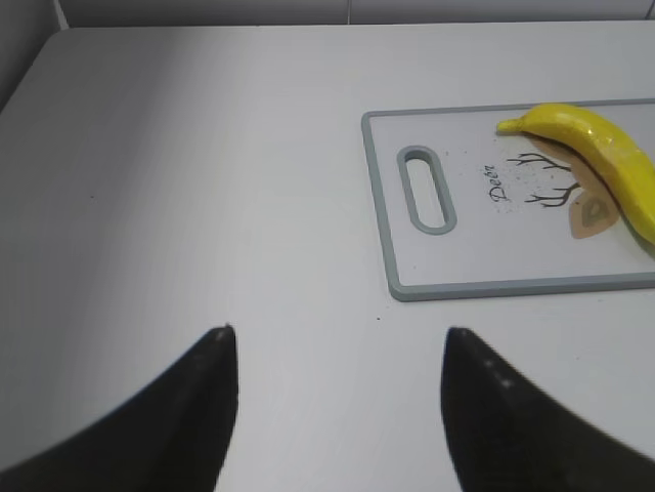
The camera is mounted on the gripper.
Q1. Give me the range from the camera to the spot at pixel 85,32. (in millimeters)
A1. about 643 millimeters

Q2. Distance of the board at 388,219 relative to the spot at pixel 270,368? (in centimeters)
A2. about 16.3 centimeters

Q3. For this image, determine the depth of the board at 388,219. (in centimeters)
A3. about 43.7 centimeters

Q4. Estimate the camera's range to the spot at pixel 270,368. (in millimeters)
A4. about 356 millimeters

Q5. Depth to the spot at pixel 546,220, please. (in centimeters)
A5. about 43.4 centimeters

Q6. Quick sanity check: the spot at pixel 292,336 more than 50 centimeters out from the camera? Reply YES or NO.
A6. NO

